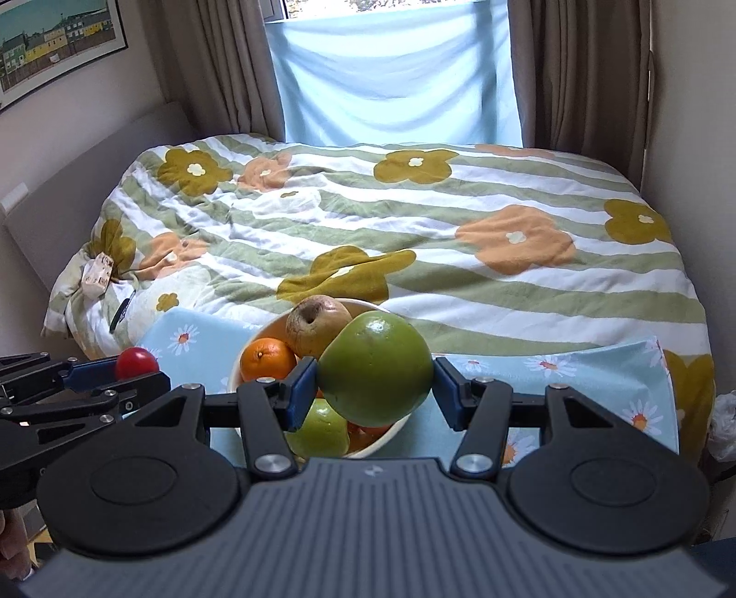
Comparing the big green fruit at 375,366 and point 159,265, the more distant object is point 159,265.
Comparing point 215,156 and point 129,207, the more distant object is point 215,156.
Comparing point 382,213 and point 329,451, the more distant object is point 382,213.
